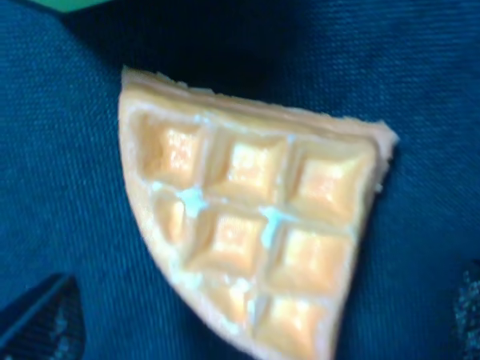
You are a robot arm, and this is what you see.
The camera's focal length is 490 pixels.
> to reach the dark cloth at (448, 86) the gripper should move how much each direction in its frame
0.062 meters to the right, 0.038 meters up, 0.059 meters forward
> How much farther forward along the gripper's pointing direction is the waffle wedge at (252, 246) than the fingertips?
approx. 0.024 meters
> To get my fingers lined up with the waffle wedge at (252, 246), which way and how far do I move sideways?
0.003 meters to the left
